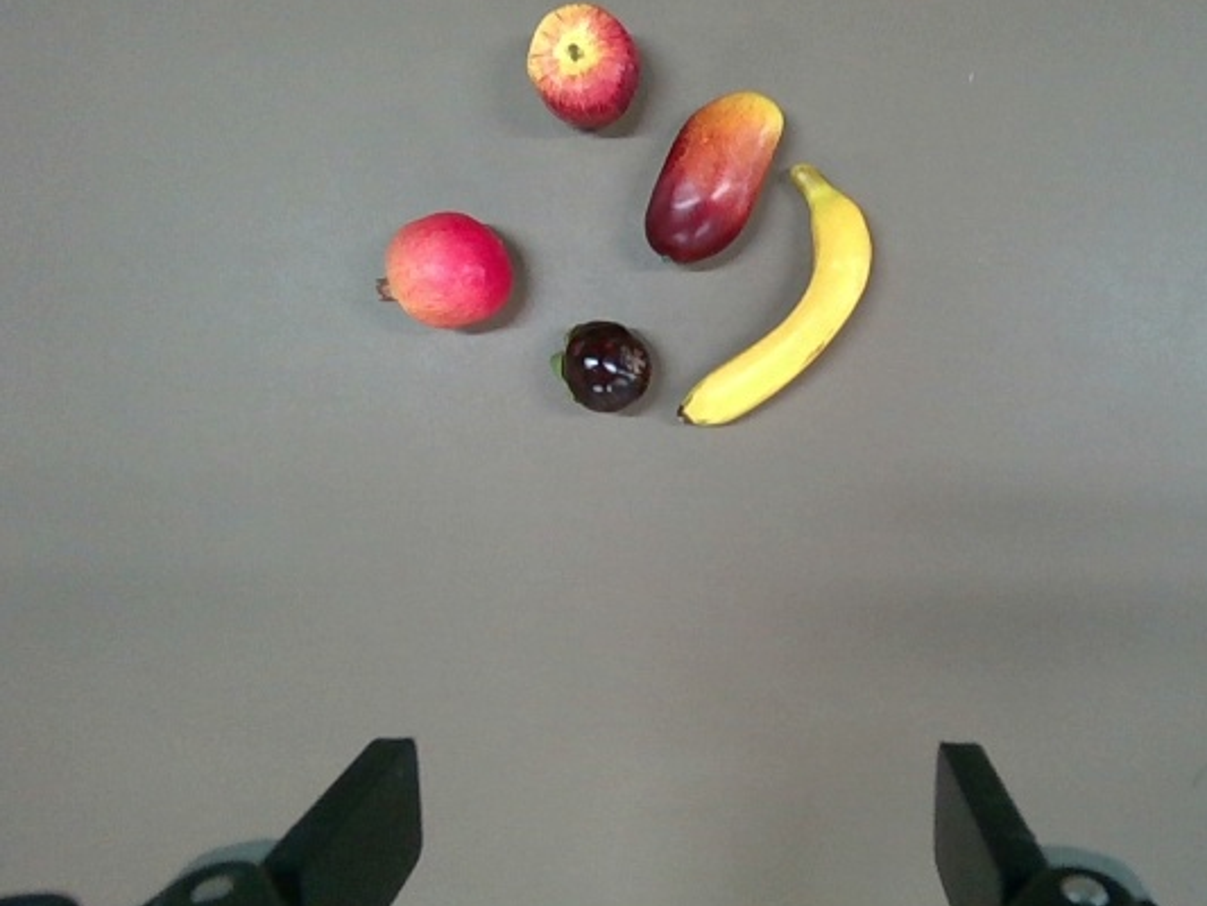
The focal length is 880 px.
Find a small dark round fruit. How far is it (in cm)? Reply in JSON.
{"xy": [605, 365], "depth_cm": 57.3}
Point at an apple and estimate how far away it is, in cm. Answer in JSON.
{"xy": [580, 50], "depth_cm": 54.5}
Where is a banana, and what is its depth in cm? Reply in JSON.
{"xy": [748, 379], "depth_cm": 58.4}
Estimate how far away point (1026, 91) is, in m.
0.60
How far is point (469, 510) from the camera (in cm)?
63.5
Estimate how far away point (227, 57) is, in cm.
60.9
